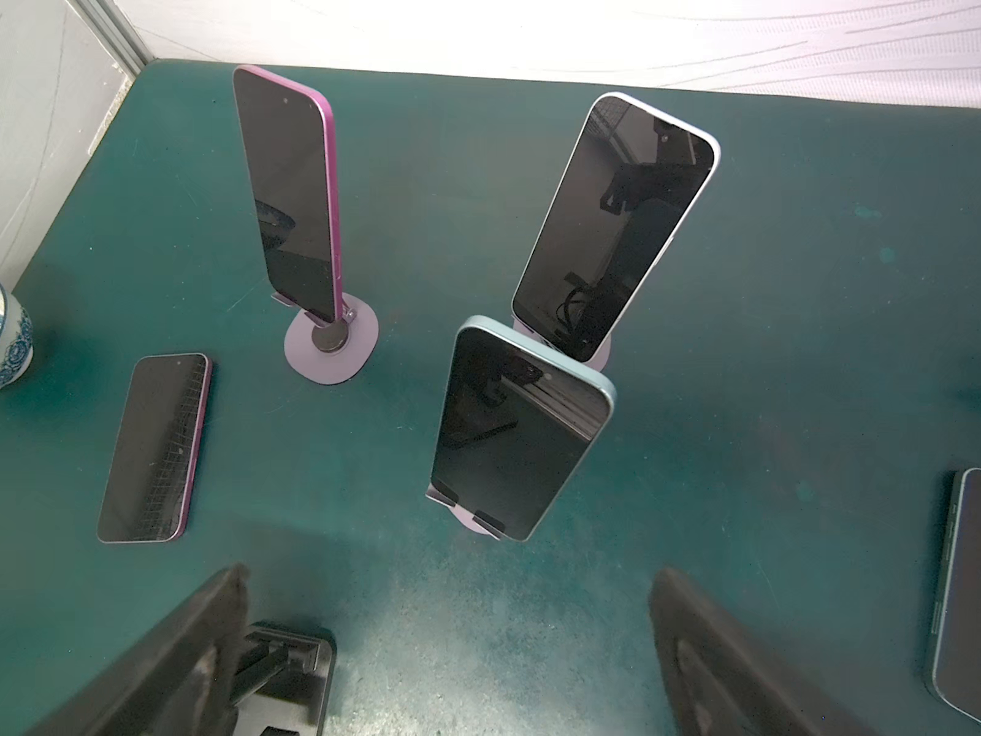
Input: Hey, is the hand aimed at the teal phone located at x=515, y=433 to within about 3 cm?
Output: No.
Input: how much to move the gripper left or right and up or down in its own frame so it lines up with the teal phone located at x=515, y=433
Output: The gripper should go 3.5 cm right and 3.4 cm down.
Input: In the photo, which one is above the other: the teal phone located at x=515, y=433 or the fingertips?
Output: In the photo, the teal phone located at x=515, y=433 is above the fingertips.
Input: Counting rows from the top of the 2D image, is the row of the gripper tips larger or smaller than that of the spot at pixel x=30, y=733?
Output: The row number is smaller for the gripper tips.
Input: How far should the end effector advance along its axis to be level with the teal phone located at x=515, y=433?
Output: Roughly 10.4 cm ahead of the tips.
